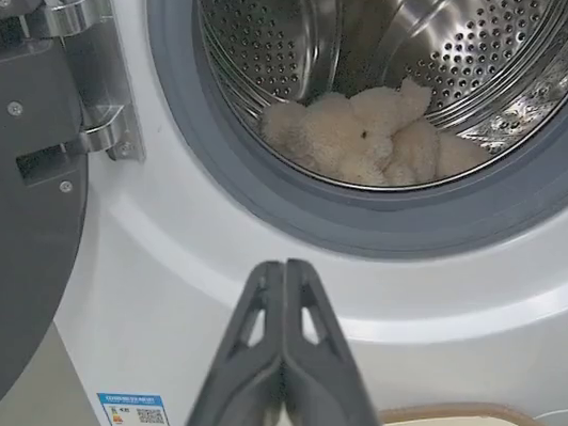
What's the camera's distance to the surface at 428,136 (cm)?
About 62.1 centimetres.
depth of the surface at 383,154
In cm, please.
About 55.1 centimetres.
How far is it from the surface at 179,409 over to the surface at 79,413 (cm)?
About 22.0 centimetres.
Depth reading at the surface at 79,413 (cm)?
About 67.3 centimetres.
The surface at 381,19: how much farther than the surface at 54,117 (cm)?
About 39.4 centimetres.
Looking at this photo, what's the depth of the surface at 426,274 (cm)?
About 42.7 centimetres.
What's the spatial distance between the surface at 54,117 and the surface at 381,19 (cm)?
About 51.5 centimetres.
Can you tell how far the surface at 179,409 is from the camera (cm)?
About 53.3 centimetres.
